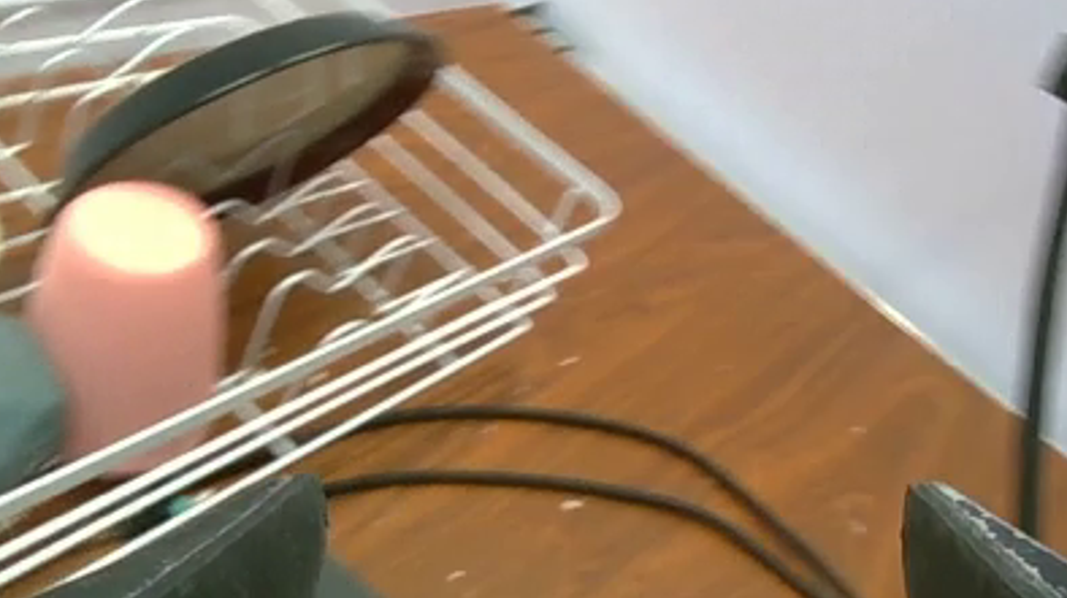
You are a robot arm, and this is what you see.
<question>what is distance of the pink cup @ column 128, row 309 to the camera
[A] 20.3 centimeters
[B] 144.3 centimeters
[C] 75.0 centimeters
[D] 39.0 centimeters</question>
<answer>[D] 39.0 centimeters</answer>
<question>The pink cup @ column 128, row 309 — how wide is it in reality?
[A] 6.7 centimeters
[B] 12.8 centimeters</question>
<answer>[A] 6.7 centimeters</answer>
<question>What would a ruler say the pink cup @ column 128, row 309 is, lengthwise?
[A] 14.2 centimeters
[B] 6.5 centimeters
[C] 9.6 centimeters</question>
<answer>[C] 9.6 centimeters</answer>
